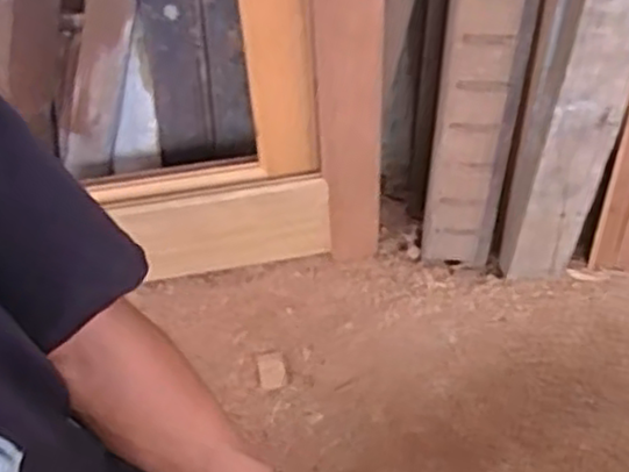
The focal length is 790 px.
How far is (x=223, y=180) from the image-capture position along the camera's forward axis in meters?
1.423

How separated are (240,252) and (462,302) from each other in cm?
43.5

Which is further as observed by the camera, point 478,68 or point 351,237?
point 351,237

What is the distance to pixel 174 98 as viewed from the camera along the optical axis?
1558 millimetres

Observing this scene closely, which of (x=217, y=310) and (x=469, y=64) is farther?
(x=217, y=310)

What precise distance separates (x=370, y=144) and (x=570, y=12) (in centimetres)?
40.4

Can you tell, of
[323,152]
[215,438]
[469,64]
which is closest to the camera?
[215,438]

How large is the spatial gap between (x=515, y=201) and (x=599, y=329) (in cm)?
32.9

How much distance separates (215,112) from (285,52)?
300 mm

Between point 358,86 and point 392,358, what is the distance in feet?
1.671

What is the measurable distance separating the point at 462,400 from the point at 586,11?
0.710 meters

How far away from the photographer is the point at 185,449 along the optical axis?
52.8 cm

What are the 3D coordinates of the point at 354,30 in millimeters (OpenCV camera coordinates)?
(60, -313, 1203)

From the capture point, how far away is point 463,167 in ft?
4.497

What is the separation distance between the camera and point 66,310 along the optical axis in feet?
1.352

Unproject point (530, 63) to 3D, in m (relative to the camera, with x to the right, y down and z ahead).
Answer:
(0.339, -0.270, 1.227)

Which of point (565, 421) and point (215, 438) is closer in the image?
point (215, 438)

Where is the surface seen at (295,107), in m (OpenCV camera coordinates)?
(-0.032, -0.221, 1.363)

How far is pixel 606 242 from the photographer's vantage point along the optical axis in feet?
4.816

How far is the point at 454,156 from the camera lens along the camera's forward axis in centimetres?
137.4

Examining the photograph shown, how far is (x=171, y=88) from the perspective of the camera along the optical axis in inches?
61.10

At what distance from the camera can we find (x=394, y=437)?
4.569 ft

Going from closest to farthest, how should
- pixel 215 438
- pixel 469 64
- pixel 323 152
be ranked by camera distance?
pixel 215 438 → pixel 469 64 → pixel 323 152
